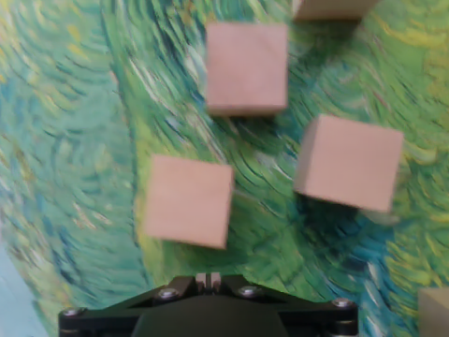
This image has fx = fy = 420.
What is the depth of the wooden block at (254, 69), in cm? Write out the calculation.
Physical size ~ 5.6 cm
Opposite edges: (208, 69), (287, 70)
Size in the image = sqrt((287 - 208)**2 + (70 - 69)**2) = 79 px
Distance = focal length * physical size / size in the image = 420 * 5.6 / 79 = 29.8 cm
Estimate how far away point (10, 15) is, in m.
0.362
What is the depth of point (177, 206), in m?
0.304
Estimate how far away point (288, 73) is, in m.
0.361
